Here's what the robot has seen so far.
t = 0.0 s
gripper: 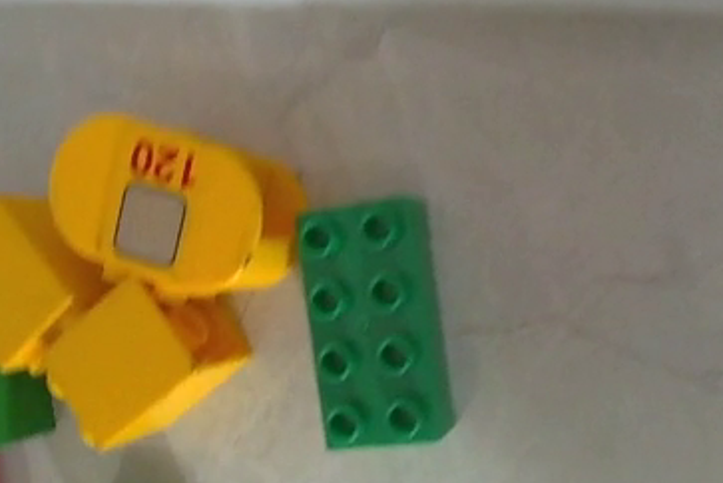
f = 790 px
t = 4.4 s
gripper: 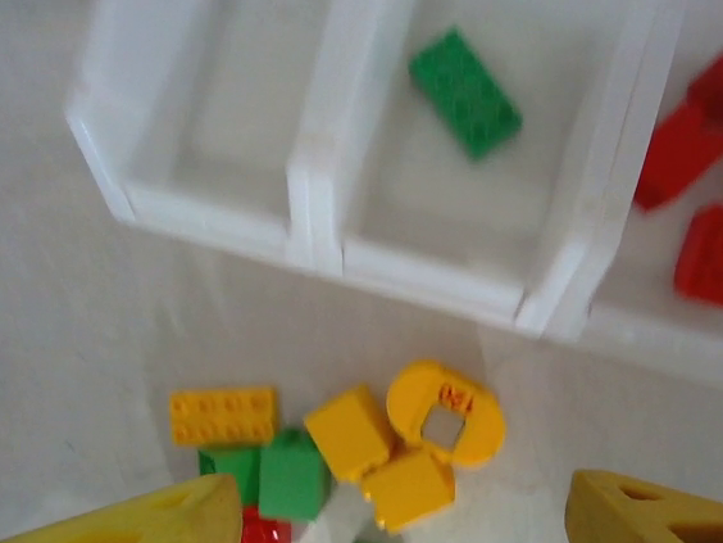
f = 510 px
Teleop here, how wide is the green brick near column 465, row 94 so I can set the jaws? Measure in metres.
0.034 m.
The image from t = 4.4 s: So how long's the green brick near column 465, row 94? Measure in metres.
0.064 m.
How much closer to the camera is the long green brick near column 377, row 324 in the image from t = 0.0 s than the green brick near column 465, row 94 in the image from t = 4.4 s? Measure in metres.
0.063 m.
